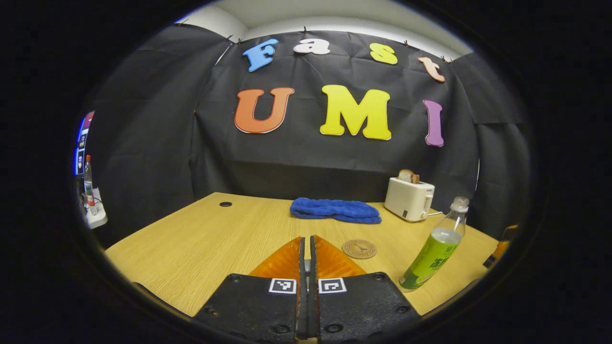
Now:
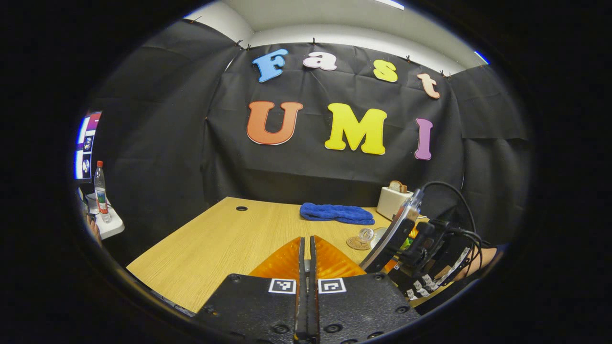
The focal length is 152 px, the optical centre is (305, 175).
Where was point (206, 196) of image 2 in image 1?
[195, 192]
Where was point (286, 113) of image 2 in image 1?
[276, 99]
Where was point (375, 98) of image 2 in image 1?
[375, 79]
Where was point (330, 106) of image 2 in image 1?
[324, 88]
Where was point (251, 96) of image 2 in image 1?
[240, 86]
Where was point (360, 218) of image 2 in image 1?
[363, 215]
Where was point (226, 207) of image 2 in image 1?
[209, 203]
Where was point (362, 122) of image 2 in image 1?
[362, 103]
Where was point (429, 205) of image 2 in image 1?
[444, 198]
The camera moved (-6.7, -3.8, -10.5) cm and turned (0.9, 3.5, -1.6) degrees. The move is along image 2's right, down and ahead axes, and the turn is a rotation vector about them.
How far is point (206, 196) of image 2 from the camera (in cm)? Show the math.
Match in image 1: (195, 192)
Lens distortion: too large to triangulate
Depth by eye ≈ 74.6 cm
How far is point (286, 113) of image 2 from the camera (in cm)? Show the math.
Match in image 1: (276, 99)
Lens distortion: too large to triangulate
Depth by eye ≈ 76.3 cm
